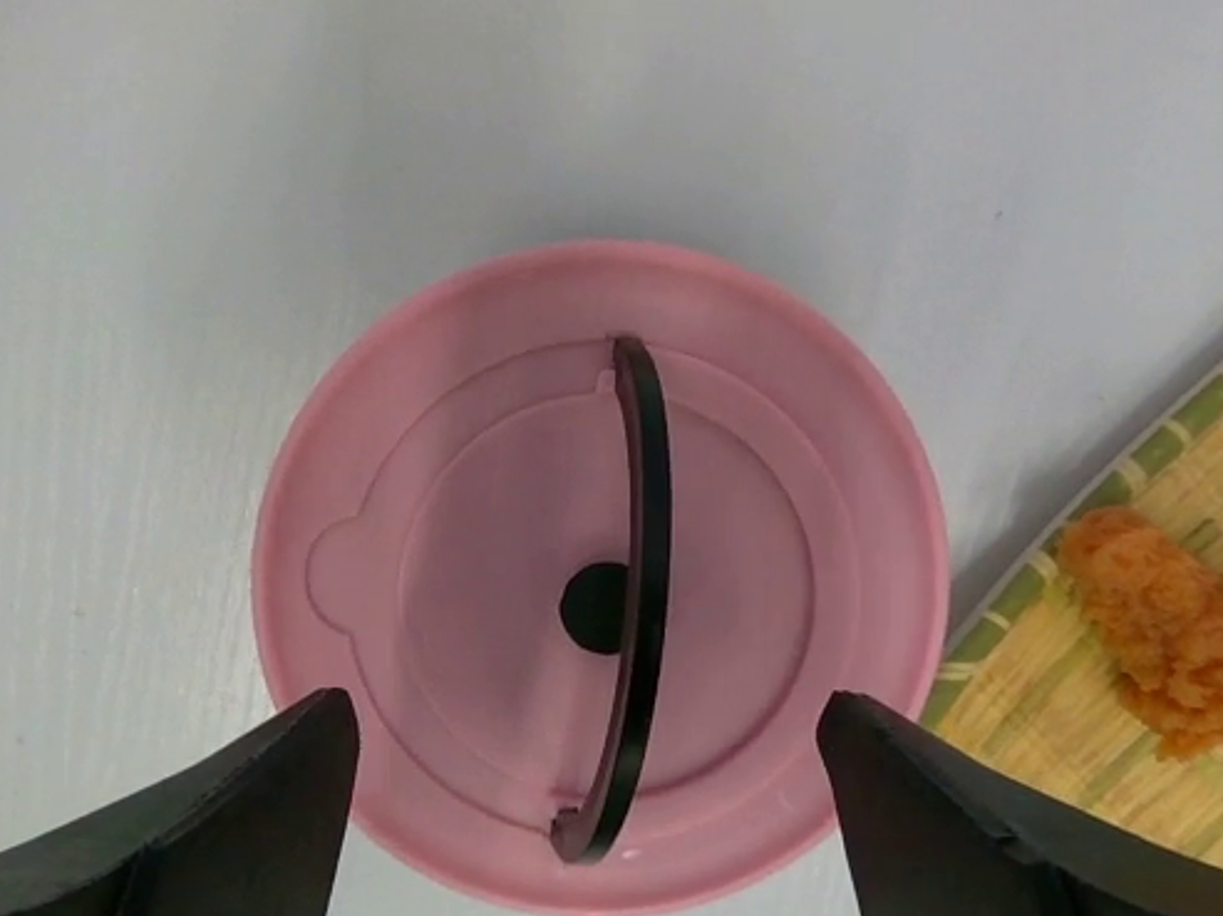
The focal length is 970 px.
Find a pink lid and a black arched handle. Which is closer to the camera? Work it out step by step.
Pink lid: at (447, 482), depth ≈ 17.1 cm
Black arched handle: at (586, 830), depth ≈ 14.5 cm
Comparison: 14.5 < 17.1
Answer: black arched handle
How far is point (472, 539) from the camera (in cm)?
17.3
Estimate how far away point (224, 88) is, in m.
0.214
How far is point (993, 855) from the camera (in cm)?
8.9
